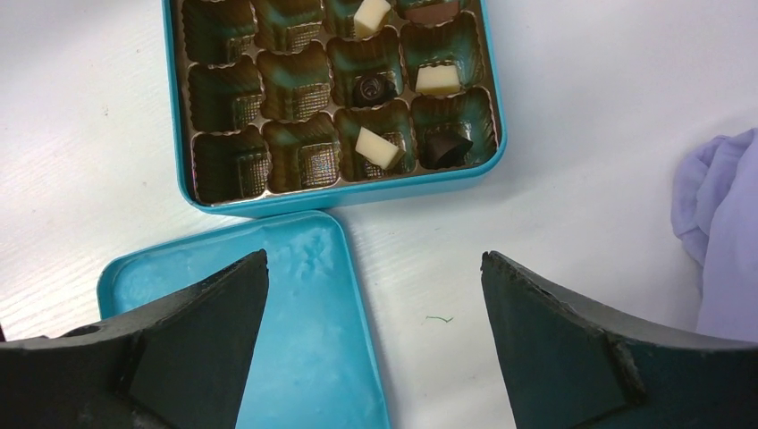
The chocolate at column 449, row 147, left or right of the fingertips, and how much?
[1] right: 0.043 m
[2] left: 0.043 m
[1] right: 0.043 m
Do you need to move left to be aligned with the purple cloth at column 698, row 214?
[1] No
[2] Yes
[1] No
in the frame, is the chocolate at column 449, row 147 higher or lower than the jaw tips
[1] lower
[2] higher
[2] higher
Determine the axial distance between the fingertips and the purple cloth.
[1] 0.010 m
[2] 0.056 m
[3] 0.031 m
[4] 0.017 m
[2] 0.056 m
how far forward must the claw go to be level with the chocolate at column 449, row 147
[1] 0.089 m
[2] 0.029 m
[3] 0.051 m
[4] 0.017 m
[1] 0.089 m
